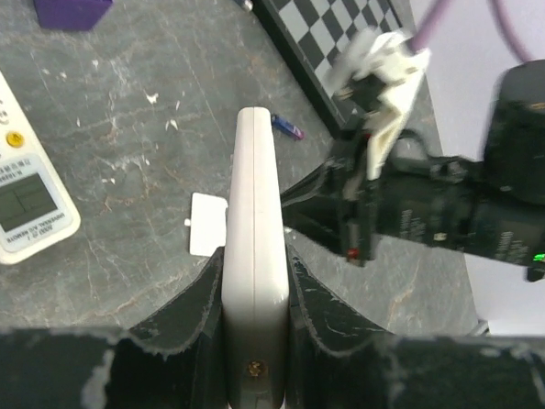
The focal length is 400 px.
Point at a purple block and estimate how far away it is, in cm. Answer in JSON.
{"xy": [71, 5], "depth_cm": 23.4}
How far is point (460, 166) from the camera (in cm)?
24.4
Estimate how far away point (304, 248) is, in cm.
40.1
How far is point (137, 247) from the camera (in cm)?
27.4
